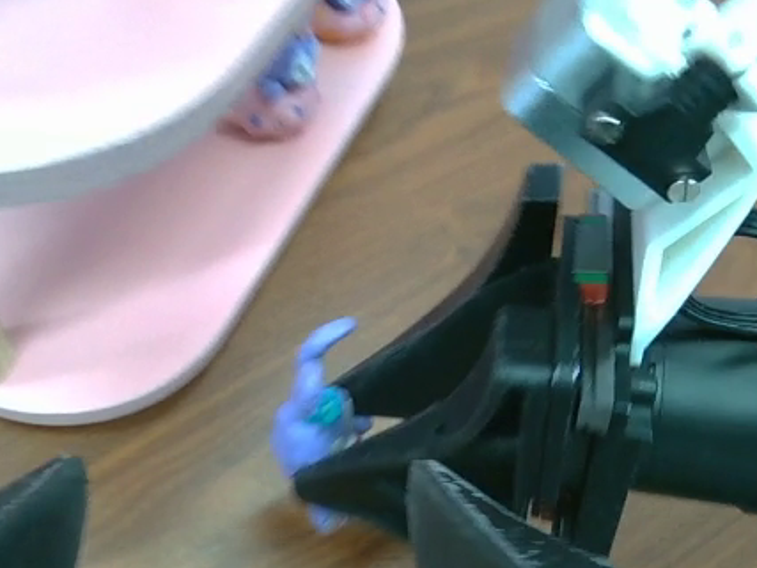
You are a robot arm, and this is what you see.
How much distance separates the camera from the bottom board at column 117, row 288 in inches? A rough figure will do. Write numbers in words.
fourteen inches
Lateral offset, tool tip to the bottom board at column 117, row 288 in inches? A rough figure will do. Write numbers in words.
left three inches
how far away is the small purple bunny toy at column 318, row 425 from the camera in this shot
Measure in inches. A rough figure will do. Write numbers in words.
ten inches
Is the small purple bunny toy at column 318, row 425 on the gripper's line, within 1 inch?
no
